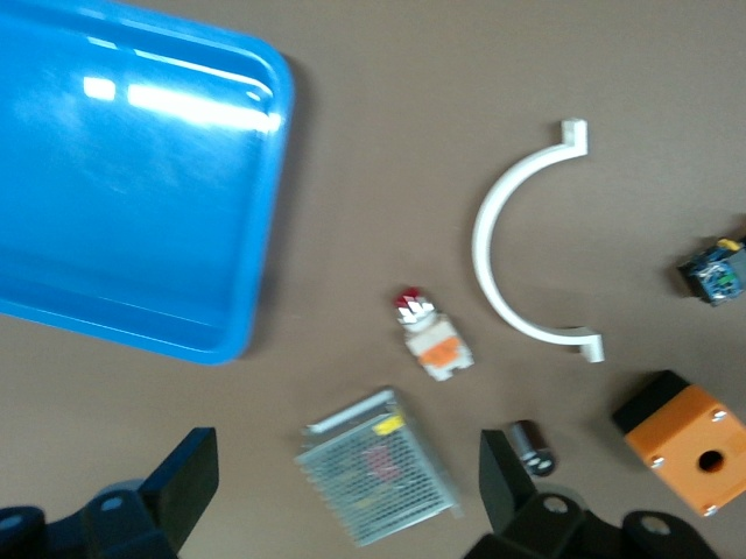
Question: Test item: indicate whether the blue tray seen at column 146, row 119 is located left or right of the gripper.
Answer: left

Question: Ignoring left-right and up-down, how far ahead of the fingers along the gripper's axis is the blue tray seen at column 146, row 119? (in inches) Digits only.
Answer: 8.7

